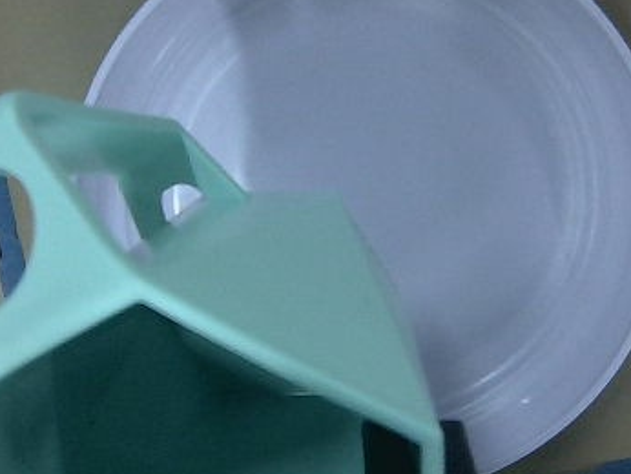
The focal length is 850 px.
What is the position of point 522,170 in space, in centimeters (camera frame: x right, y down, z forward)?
(7.3, -2.4, 29.6)

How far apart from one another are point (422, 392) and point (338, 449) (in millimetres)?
63

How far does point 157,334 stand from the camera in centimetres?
21.7

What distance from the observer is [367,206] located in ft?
0.98

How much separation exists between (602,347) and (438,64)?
0.371ft

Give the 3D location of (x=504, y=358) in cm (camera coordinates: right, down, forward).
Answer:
(6.8, 4.4, 30.7)

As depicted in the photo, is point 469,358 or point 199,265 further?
point 469,358

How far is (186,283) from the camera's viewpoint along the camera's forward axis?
0.12 metres

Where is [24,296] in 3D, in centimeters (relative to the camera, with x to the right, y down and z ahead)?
(-4.1, 0.8, 12.4)

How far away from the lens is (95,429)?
184 millimetres

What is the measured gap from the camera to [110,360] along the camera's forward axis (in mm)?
195

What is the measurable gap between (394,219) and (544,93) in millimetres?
68

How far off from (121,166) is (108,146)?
14 millimetres

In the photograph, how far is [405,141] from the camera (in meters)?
0.30

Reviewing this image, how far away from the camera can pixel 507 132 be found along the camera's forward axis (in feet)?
0.96

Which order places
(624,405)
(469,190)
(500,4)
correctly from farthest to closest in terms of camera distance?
1. (624,405)
2. (469,190)
3. (500,4)

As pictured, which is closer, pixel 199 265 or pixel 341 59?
pixel 199 265

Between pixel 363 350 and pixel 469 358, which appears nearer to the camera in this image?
pixel 363 350

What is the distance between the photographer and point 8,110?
13.8 centimetres

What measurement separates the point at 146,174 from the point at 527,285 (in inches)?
5.96

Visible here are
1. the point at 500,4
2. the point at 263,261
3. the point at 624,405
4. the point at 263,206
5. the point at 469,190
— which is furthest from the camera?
the point at 624,405

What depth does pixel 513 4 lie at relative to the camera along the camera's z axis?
0.28 metres

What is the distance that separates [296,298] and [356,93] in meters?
0.17
